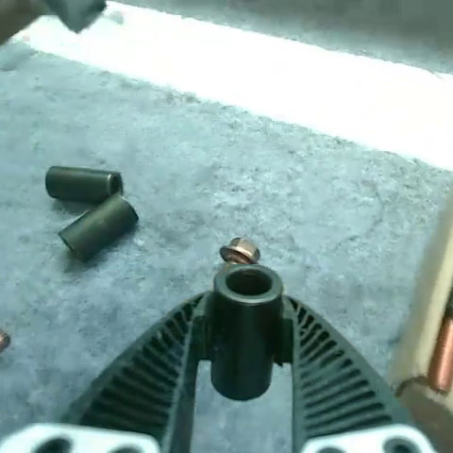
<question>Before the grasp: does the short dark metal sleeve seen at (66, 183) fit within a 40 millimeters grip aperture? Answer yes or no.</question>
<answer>Yes</answer>
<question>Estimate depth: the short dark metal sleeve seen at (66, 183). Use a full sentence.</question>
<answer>From where the picture was taken, the short dark metal sleeve seen at (66, 183) is about 219 millimeters away.</answer>
